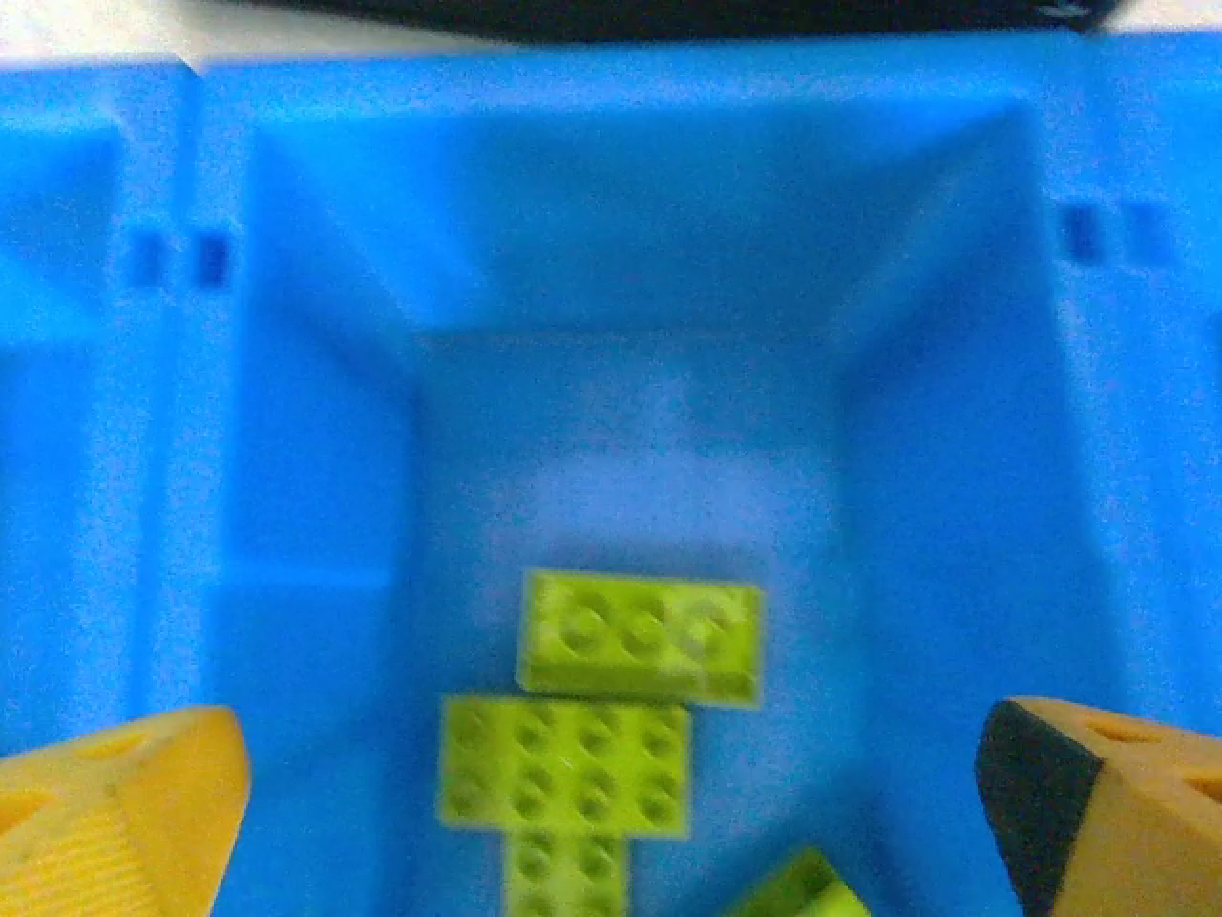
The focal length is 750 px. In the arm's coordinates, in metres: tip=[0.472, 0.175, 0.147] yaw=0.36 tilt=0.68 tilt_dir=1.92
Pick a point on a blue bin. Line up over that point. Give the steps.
Blue bin: at (375, 339)
Spot straight below the gripper: (611, 683)
Offset right in the image: about -0.060 m
Offset up in the image: about 0.088 m
Image right, in the arm's axes = (cos(yaw), sin(yaw)) = (cos(0.36), sin(0.36)) = (0.936, 0.352)
Image up, in the arm's axes = (-sin(yaw), cos(yaw)) = (-0.352, 0.936)
Move = offset right * image right + offset up * image up = -0.060 * (0.936, 0.352) + 0.088 * (-0.352, 0.936) = (-0.087, 0.061) m
Goal = tip + move = (0.472, 0.175) + (-0.087, 0.061) = (0.385, 0.236) m
Distance to move = sqrt((-0.087)^2 + 0.061^2) = 0.106 m
Lined up to begin with (within 0.02 m)? 0.106 >= 0.02, so no
